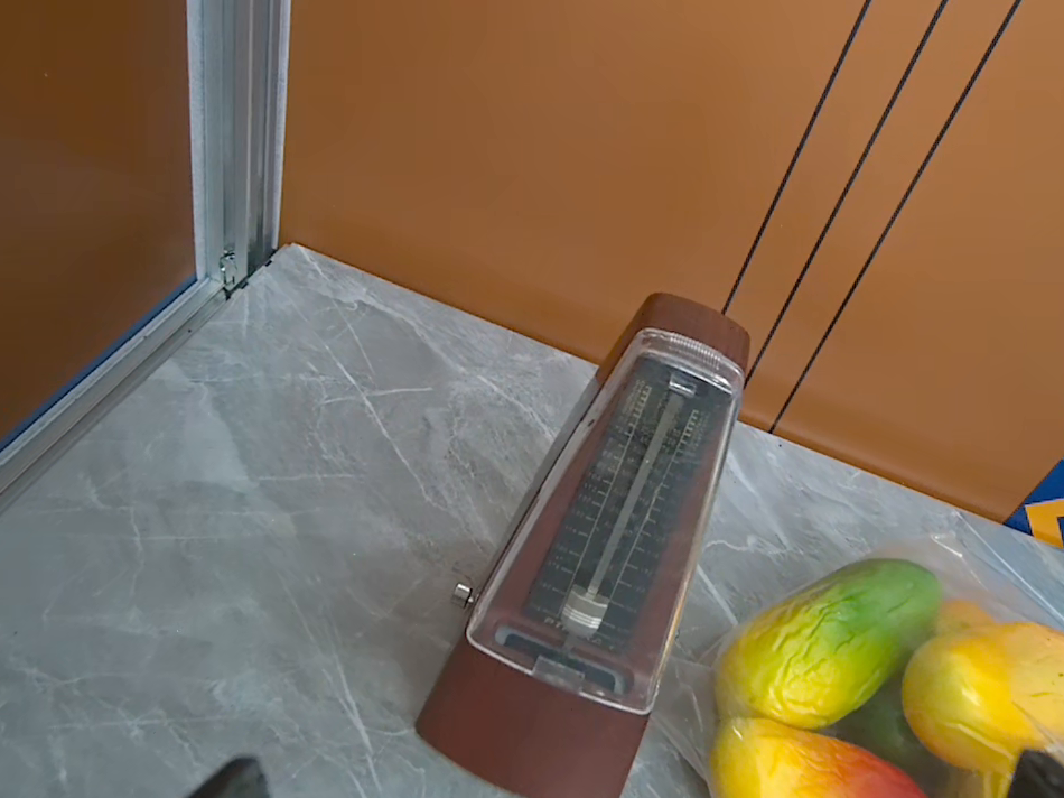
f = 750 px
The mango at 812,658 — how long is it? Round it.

~12 centimetres

